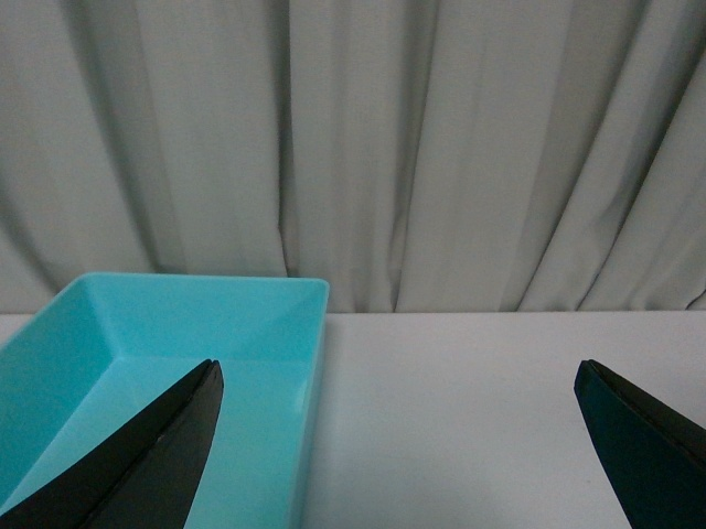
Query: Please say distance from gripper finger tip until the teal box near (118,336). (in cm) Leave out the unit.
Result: 44.4
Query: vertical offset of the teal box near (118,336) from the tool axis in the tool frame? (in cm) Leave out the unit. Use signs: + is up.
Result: -22.1
